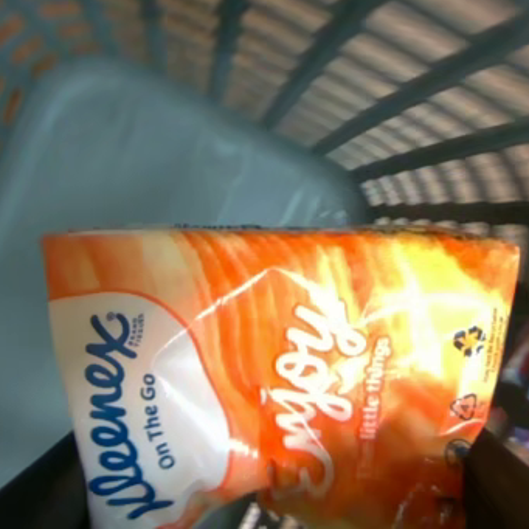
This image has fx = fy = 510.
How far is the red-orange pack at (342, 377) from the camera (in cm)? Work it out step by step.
Real span ≈ 5.7 cm
Edges: (64, 379), (496, 377)
Span in pixels = √((496 − 64)² + (379 − 377)²) = 432 px
Distance = focal length × real span ÷ span in pixels = 510 × 5.7 ÷ 432 = 6.7 cm
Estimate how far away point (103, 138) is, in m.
0.32
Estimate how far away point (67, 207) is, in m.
0.32
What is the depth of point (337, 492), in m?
0.07
